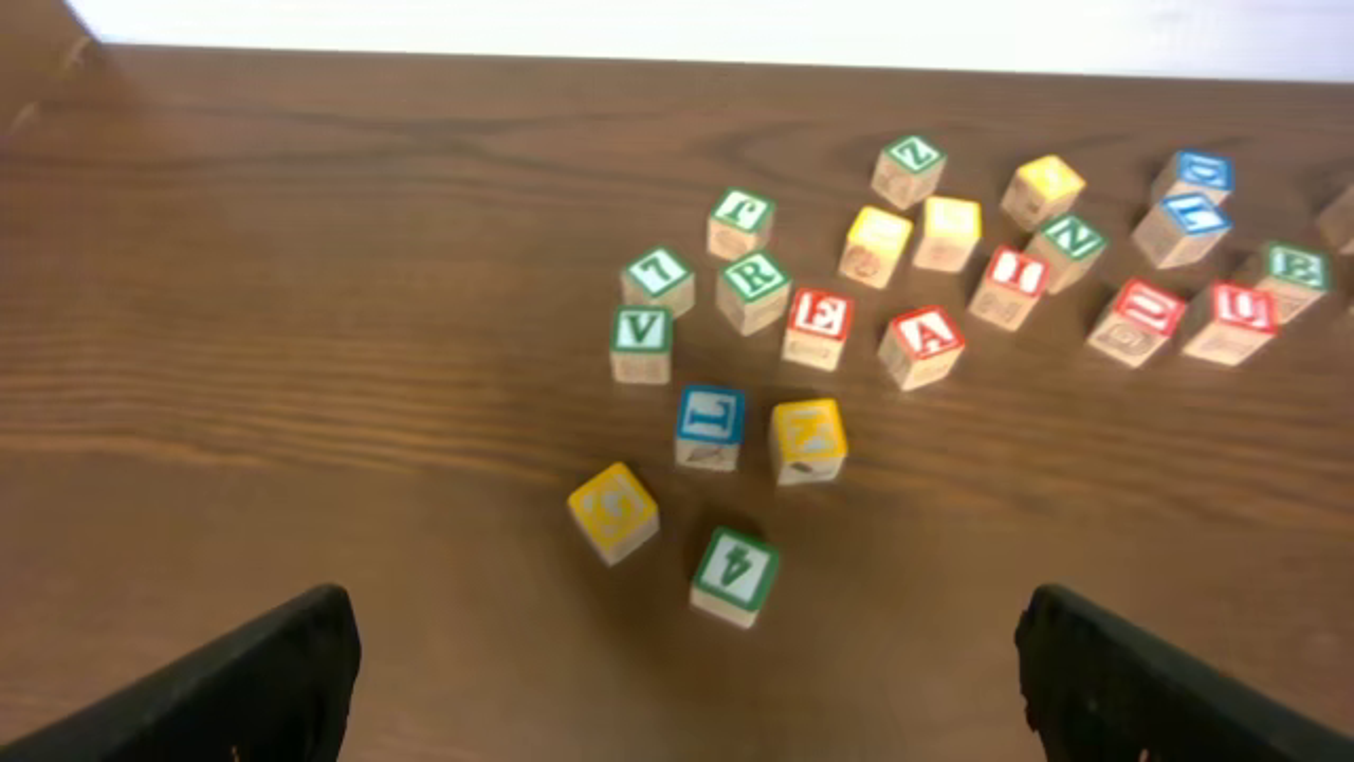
Horizontally in the image, the yellow cube at x=614, y=509 is, relative to the red-lettered wooden cube at x=819, y=310, to the left.
Moving the yellow cube at x=614, y=509 over to the yellow-topped cube at x=876, y=240 requires a horizontal shift in the frame to the right.
Considering only the image's vertical axis, the way the yellow-topped cube at x=876, y=240 lies from the yellow cube at x=614, y=509 is up.
The way the red-lettered wooden cube at x=819, y=310 must go, vertically in the frame, to land at the yellow cube at x=614, y=509 is down.
